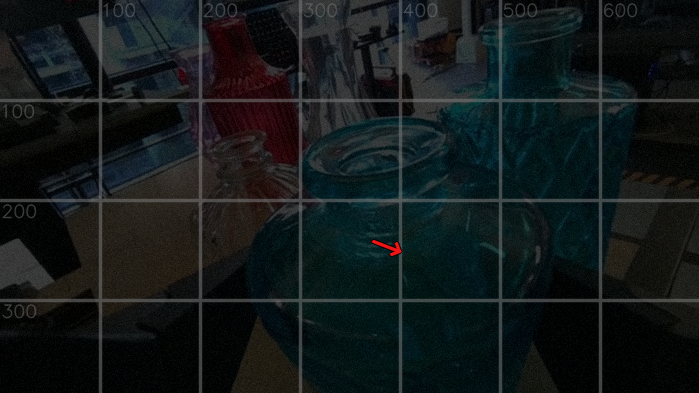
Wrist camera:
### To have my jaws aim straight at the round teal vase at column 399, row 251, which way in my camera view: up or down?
Up.

